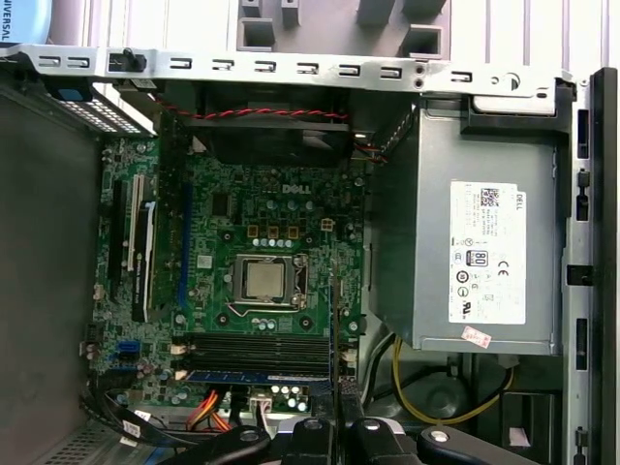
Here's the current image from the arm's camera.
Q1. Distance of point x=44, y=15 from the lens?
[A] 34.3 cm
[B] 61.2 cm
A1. [A] 34.3 cm

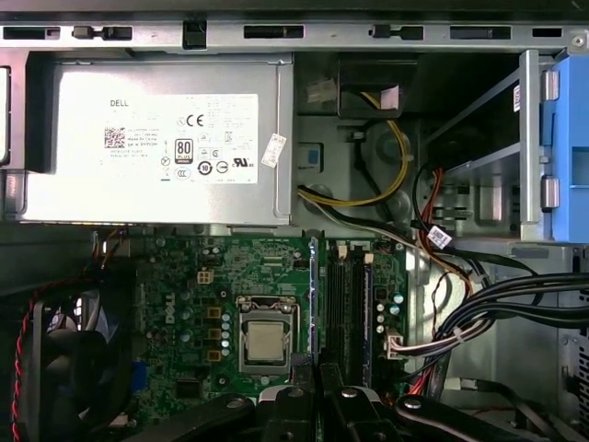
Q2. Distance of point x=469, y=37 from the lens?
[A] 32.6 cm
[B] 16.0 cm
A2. [B] 16.0 cm

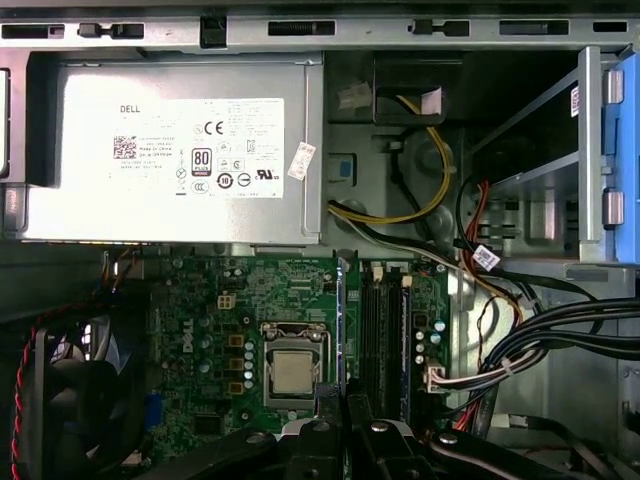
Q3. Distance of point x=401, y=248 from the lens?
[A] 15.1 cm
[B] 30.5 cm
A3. [B] 30.5 cm

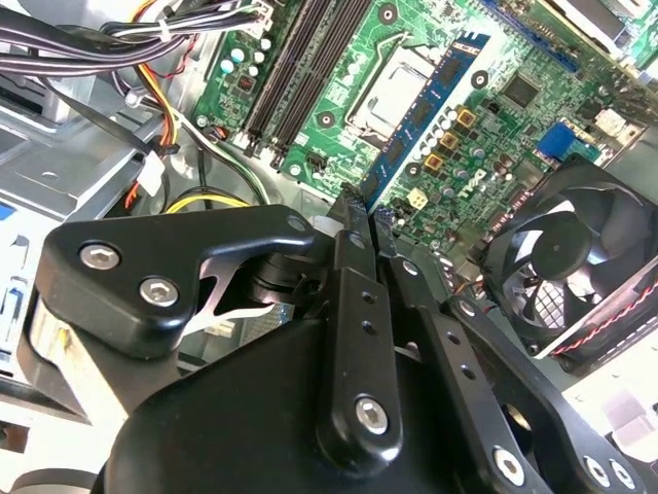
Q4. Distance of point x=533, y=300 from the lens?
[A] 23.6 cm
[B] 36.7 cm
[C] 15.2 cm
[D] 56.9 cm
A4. [A] 23.6 cm

